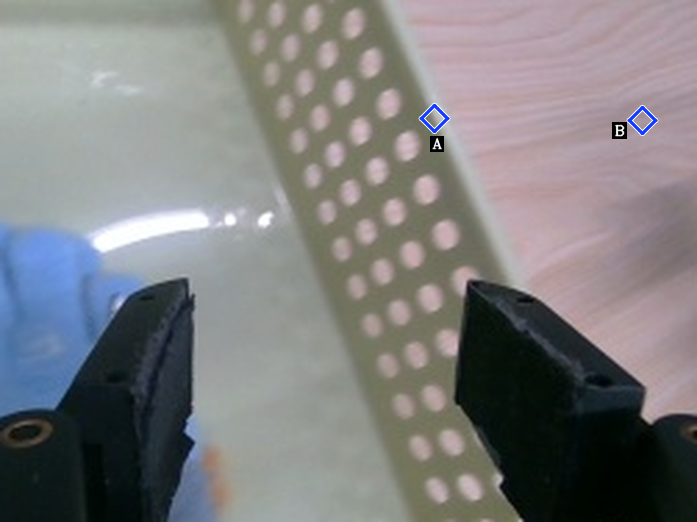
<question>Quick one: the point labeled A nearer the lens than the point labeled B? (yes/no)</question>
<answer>Yes</answer>
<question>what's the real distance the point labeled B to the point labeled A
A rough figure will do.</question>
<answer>About 0.28 m.</answer>
